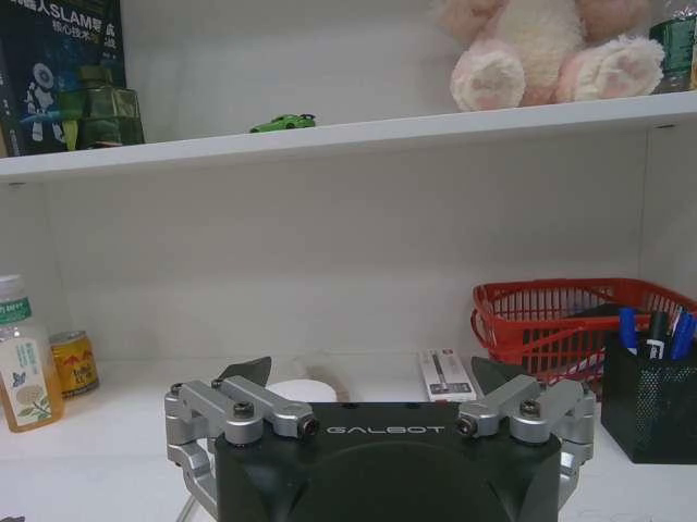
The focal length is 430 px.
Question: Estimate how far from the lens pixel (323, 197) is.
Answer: 26.3 inches

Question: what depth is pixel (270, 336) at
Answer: 28.8 inches

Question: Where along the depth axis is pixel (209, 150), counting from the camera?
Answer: 17.2 inches

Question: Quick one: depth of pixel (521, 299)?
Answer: 25.9 inches

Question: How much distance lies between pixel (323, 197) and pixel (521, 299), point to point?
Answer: 13.5 inches

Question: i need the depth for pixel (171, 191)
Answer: 27.5 inches

